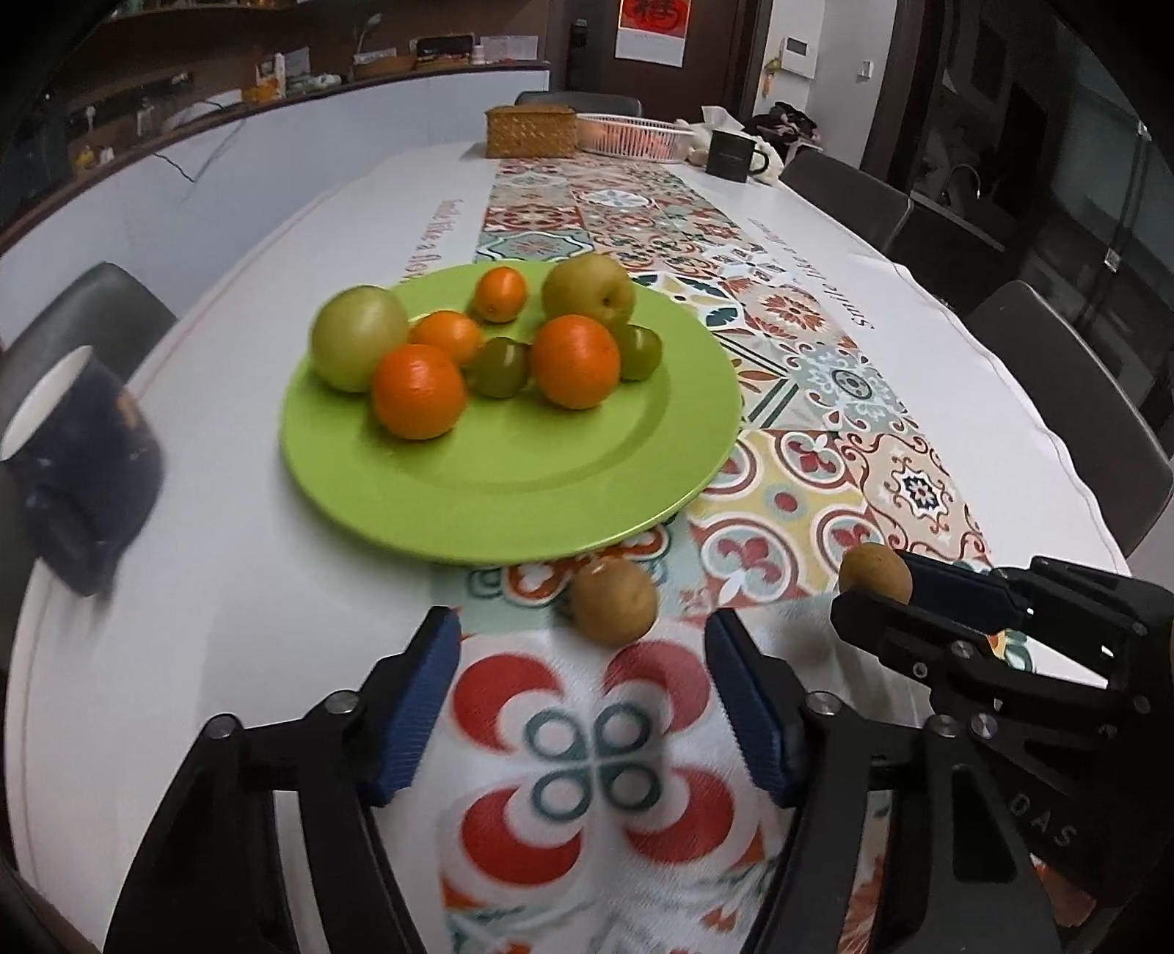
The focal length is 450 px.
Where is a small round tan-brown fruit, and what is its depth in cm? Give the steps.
Location: (613, 594)
Endpoints: (614, 557), (614, 646)
Apparent span = 646 - 557 = 89 px
Actual span ≈ 2.8 cm
Distance from the camera = focal length * actual span / apparent span = 450 * 2.8 / 89 = 14.2 cm
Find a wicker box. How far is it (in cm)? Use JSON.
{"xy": [536, 130], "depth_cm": 58.6}
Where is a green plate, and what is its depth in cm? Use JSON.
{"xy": [527, 478], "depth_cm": 17.6}
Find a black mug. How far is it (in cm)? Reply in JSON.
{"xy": [731, 153], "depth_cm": 61.5}
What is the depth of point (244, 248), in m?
0.848
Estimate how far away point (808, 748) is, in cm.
6.3
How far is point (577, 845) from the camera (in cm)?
10.3
